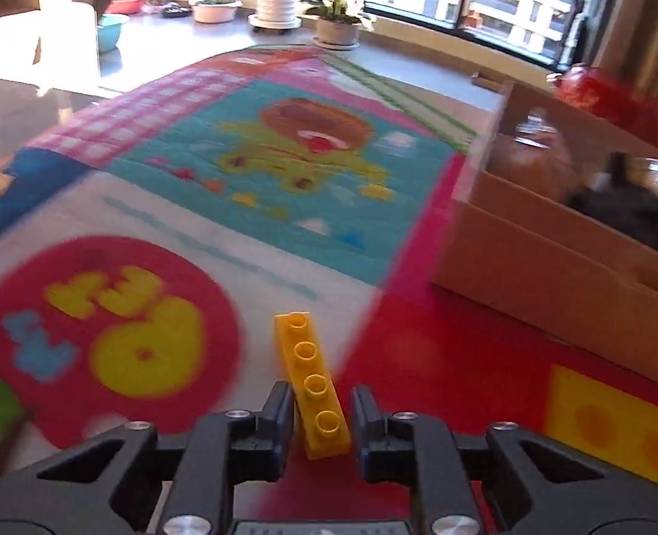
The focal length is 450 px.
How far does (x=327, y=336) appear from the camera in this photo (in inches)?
7.99

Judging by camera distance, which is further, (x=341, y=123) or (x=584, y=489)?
(x=341, y=123)

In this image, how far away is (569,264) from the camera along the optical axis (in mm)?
194

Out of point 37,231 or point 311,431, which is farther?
point 37,231

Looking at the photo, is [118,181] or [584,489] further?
[118,181]

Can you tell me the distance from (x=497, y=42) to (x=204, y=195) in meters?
2.81

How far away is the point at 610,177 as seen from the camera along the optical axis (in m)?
0.24

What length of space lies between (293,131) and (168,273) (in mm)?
175

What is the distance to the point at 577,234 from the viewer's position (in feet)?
0.61

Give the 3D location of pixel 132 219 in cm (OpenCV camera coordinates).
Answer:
(-11.2, -2.8, 24.3)

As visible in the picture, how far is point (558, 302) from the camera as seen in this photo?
0.680 ft

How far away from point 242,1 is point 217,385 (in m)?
3.39

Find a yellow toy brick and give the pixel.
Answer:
(313,387)

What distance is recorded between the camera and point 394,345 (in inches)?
8.05

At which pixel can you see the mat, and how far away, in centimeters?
(194,192), 27.0 centimeters

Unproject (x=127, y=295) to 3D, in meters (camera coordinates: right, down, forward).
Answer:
(-0.096, 0.012, 0.202)

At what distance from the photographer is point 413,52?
2.63m

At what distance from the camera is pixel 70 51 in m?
1.36

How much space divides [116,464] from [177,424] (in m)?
0.10
